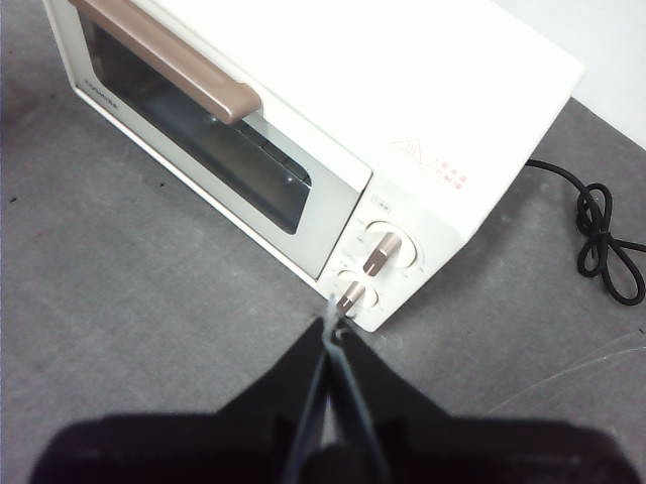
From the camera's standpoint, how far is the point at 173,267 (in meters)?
0.404

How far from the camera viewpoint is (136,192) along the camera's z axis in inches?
16.93

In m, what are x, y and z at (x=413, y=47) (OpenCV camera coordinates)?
(0.054, -0.127, 0.300)

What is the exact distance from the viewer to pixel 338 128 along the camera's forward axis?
25.5 cm

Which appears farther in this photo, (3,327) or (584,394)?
(584,394)

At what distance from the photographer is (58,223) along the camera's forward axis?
0.397 m

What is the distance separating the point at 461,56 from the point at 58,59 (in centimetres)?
41.6

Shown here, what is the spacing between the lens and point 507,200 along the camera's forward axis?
541mm

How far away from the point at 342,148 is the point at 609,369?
389 millimetres

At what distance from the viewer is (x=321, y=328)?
120 millimetres

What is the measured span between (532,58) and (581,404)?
0.323 metres

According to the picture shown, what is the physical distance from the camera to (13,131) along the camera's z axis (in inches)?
16.81

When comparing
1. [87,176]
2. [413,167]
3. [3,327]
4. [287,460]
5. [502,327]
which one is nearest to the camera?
[287,460]

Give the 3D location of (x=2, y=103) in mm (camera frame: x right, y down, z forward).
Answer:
(-317, -133, 438)

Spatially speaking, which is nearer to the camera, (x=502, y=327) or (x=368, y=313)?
(x=368, y=313)

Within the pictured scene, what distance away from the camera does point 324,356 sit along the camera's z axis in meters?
0.108

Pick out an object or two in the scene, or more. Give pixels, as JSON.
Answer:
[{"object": "cord", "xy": [600, 237]}]

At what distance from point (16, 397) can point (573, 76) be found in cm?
46.6
